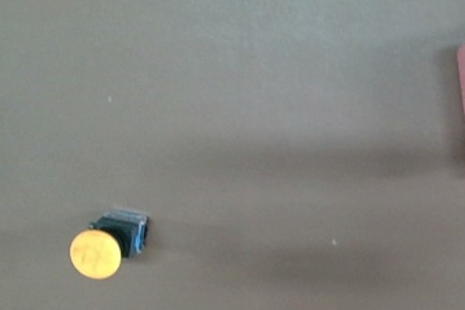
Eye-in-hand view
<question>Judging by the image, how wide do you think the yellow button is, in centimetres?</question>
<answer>3.9 centimetres</answer>
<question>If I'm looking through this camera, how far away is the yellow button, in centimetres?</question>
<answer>40.7 centimetres</answer>
